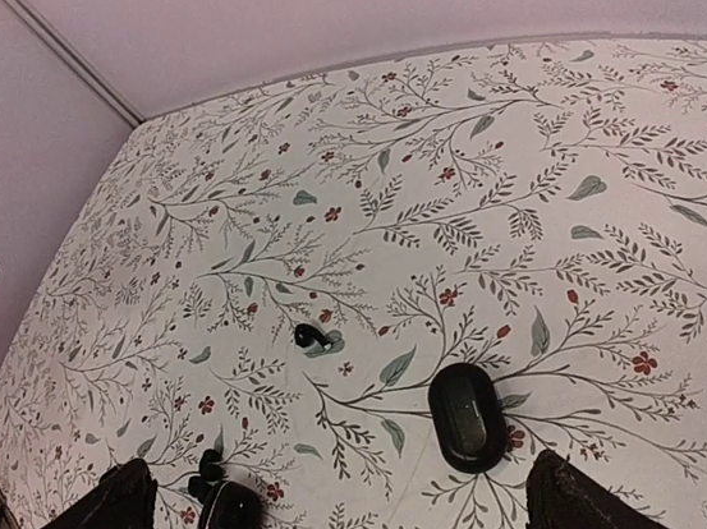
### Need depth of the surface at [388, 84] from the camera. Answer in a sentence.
The range from the camera to the surface at [388, 84] is 45.6 cm.

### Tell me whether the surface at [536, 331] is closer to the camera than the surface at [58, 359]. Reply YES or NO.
YES.

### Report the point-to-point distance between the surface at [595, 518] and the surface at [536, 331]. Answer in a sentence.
From the surface at [595, 518] to the surface at [536, 331] it is 20.1 cm.

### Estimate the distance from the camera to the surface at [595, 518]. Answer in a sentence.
The surface at [595, 518] lies at roughly 6.4 cm from the camera.

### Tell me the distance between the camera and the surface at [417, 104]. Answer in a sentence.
The surface at [417, 104] lies at roughly 41.7 cm from the camera.

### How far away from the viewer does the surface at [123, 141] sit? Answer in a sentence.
The surface at [123, 141] has a depth from the camera of 84.3 cm.

